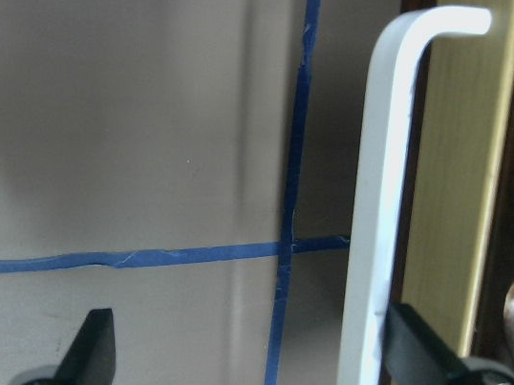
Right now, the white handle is 110 mm from the gripper tips.
